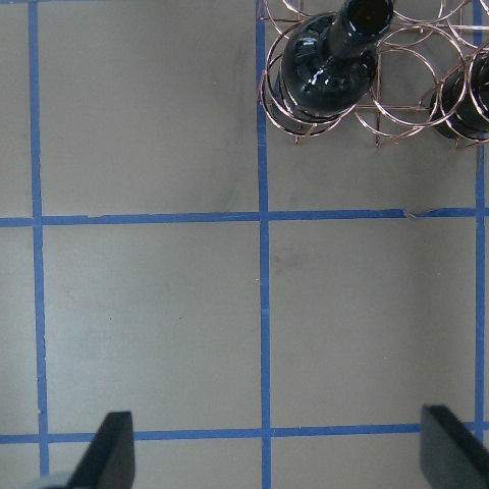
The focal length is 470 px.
Figure out the distance from the fingertips to the bottle at pixel (328, 70). Give it in centimeters. 25.0
